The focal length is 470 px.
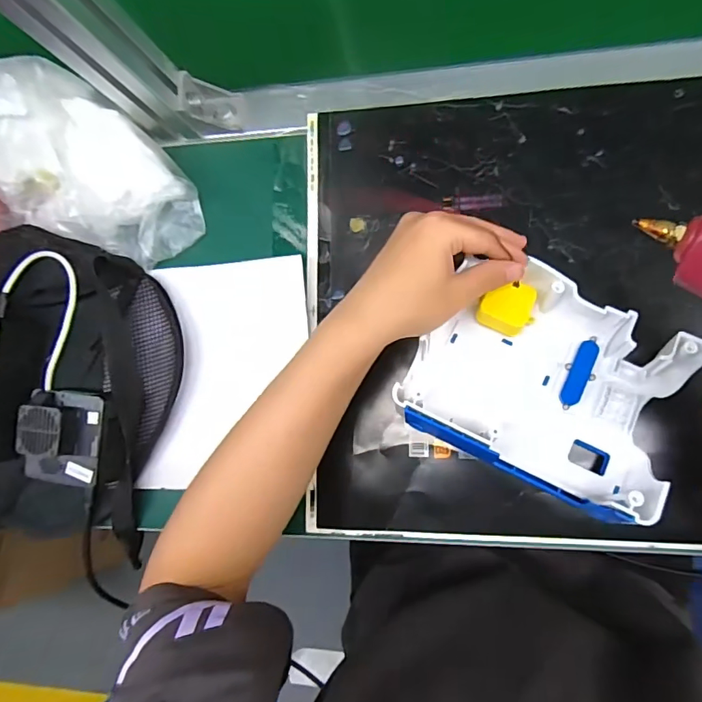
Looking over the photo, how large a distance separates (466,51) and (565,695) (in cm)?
121.5

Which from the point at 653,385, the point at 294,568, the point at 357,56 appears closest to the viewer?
the point at 653,385

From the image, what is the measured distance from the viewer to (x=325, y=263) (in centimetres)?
42.1

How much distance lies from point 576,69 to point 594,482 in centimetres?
35.2

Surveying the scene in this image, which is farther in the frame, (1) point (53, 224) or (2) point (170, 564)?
(1) point (53, 224)

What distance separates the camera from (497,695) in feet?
0.821

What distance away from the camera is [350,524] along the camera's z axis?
1.283ft

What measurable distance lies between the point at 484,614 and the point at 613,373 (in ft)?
0.654

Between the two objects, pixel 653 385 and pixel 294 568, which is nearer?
pixel 653 385

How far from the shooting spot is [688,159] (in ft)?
1.115

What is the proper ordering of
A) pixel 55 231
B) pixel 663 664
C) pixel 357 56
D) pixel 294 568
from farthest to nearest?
pixel 357 56, pixel 294 568, pixel 55 231, pixel 663 664

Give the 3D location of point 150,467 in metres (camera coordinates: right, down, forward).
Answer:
(-0.174, 0.105, 0.441)

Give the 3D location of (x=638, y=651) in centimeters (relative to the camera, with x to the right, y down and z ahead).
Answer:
(19.2, 20.0, 28.6)

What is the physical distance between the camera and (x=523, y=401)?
341 millimetres

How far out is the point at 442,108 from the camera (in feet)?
1.295

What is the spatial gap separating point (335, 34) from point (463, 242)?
0.978m

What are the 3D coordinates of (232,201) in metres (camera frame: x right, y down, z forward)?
(-0.109, -0.142, 0.473)

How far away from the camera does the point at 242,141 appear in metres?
0.459

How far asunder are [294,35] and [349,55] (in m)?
0.119

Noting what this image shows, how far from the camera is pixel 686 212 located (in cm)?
33.7

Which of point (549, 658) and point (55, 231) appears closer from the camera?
point (549, 658)

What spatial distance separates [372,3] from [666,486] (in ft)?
3.741

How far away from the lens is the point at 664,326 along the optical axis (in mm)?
336
